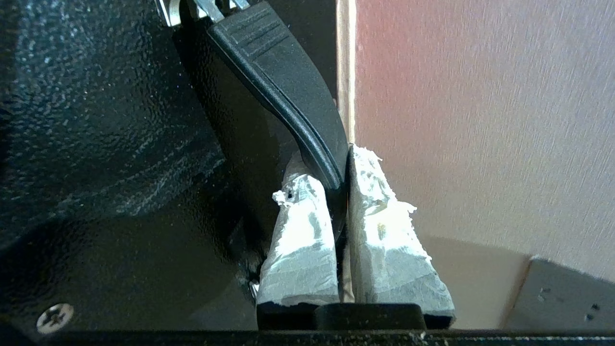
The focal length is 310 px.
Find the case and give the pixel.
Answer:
(105,144)

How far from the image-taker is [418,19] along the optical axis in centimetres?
33.3

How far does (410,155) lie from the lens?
1.321 ft

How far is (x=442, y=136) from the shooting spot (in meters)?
0.37

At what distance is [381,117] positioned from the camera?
0.40 m

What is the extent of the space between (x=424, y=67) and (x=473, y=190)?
6.31 inches

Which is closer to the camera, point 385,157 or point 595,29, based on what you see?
point 595,29

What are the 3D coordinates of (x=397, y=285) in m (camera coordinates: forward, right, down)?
(0.073, 0.021, 0.026)

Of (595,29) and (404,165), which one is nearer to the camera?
(595,29)

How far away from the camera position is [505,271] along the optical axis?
40.0 centimetres

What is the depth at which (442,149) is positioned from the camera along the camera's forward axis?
0.38 meters

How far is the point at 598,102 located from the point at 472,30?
13.6 cm

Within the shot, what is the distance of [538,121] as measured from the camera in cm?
31.7

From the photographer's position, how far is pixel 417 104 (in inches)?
14.57

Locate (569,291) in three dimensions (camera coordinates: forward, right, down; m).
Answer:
(0.371, 0.318, 0.143)

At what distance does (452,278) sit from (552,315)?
0.12 m
